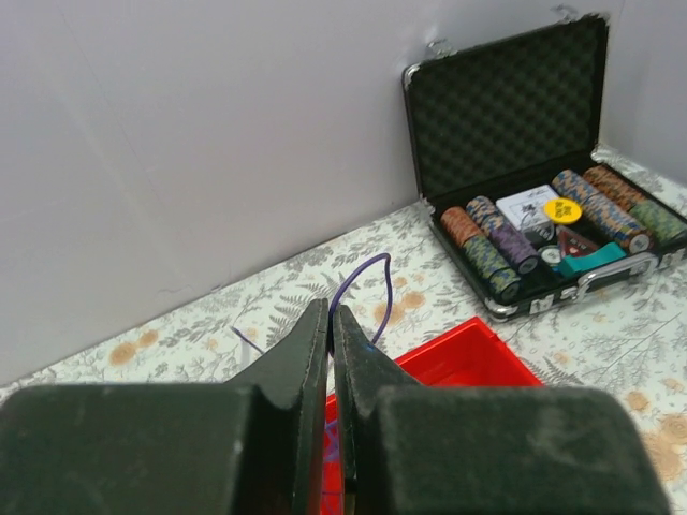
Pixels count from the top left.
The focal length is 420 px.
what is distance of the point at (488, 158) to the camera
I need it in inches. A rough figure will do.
approximately 25 in
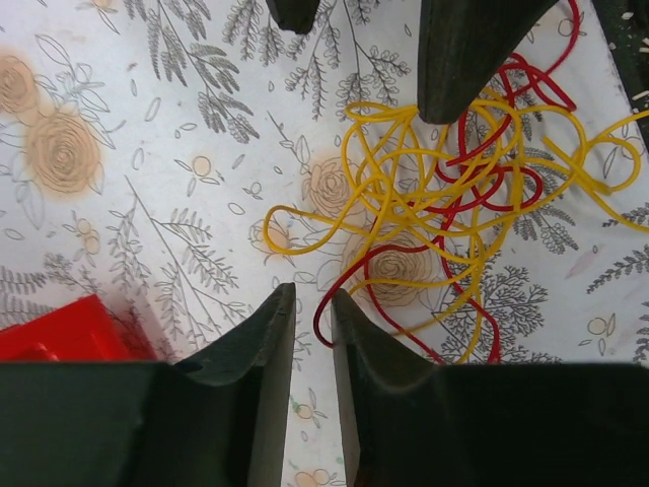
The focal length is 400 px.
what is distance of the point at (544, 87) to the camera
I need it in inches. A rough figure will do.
approximately 6 in
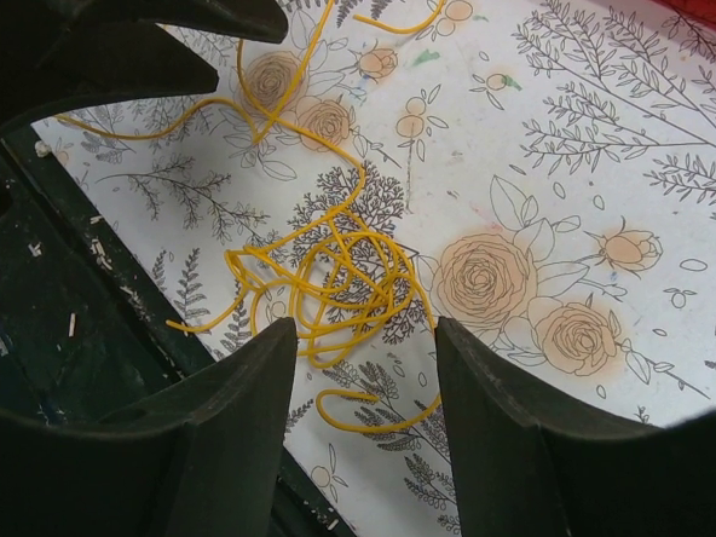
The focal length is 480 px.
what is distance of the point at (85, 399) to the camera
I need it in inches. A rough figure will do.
approximately 10 in
